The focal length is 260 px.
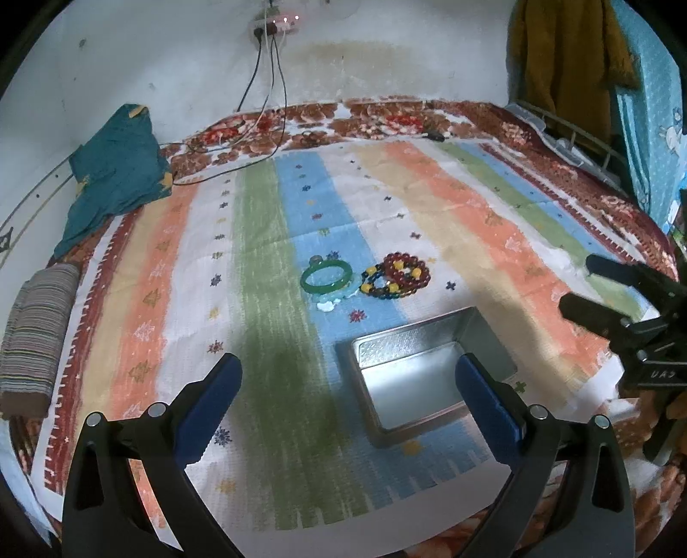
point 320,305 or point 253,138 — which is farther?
point 253,138

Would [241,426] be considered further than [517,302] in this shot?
No

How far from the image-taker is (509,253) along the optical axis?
0.411m

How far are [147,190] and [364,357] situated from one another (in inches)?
30.48

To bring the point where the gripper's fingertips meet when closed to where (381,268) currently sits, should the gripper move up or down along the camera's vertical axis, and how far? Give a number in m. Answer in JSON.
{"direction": "up", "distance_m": 0.056}

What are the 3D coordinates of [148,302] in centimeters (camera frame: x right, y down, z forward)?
(-32.7, 3.2, 34.2)

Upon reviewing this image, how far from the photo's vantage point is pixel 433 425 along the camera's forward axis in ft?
0.687

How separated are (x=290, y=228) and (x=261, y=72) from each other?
0.767 meters

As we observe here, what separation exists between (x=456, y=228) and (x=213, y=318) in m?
0.426

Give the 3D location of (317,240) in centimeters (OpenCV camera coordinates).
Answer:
(-5.0, -7.1, 43.3)

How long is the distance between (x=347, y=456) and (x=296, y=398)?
0.266ft

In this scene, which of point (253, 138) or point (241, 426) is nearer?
point (241, 426)

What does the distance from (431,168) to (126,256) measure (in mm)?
770

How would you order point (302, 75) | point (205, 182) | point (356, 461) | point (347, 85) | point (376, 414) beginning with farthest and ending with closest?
point (347, 85) > point (302, 75) > point (205, 182) > point (356, 461) > point (376, 414)

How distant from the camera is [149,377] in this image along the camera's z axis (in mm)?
257

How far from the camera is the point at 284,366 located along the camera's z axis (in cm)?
28.0

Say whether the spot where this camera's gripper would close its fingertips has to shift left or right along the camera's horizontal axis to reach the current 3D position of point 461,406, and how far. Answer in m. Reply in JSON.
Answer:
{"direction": "right", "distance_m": 0.096}

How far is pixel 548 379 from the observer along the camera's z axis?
24.1cm

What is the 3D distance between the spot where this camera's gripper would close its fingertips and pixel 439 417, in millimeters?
129

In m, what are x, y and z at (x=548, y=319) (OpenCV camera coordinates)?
(0.299, 0.054, 0.310)

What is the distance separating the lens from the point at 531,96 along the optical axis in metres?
0.819

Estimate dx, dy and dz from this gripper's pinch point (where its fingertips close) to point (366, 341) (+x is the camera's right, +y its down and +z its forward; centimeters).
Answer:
(1.7, 1.9, 11.0)

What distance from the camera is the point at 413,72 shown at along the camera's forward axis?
2.746 feet

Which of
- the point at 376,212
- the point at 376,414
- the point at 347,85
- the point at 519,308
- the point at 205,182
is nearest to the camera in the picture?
the point at 376,414

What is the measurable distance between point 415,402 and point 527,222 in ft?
1.572

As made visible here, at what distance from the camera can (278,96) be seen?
810 mm

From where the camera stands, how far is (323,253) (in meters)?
0.413
